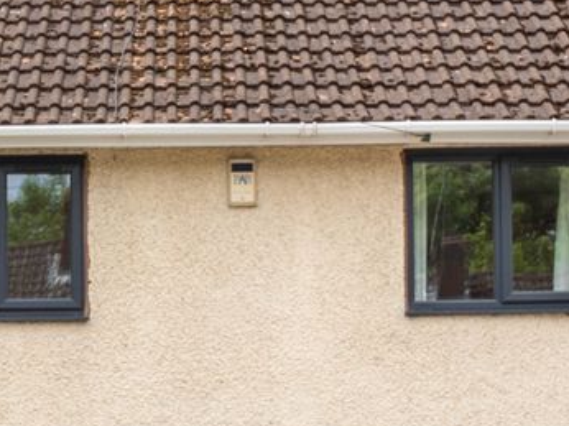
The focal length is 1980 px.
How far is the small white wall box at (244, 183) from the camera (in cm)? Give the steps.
Edges: (243, 158), (242, 208)
Physical size ≈ 34.6 cm
Size in pixels = √((243 - 242)² + (208 - 158)²) = 50 px
Distance = focal length · physical size / size in pixels = 1980 · 34.6 / 50 = 1370.2 cm
